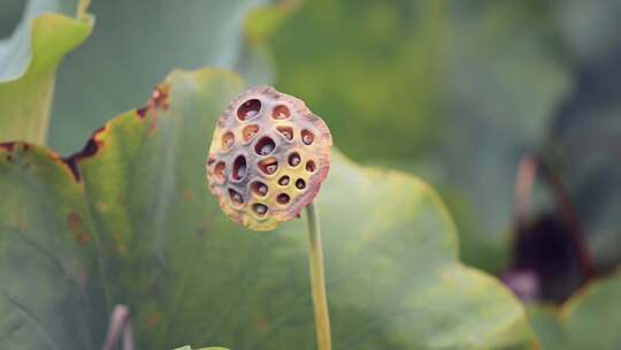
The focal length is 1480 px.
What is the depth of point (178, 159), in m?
1.35
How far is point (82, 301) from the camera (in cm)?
129.1
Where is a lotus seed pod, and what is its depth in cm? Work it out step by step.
Location: (267, 158)
Edges: (251, 228), (282, 93)
Size in pixels = sqrt((282 - 251)^2 + (228 - 93)^2) = 139 px
Physical size: about 9.5 cm
Depth = focal length * physical size / size in pixels = 1480 * 9.5 / 139 = 101.2 cm
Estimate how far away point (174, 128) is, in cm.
134.7
